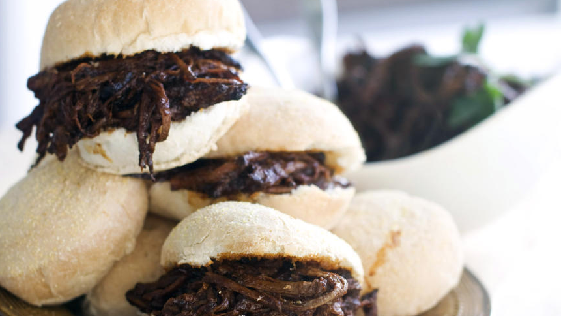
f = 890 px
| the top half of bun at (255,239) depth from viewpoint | 13.7 inches |
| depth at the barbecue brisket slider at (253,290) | 13.8 inches |
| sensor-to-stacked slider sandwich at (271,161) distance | 16.0 inches |
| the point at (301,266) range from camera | 14.1 inches |
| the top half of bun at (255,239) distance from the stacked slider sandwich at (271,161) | 2.7 inches |
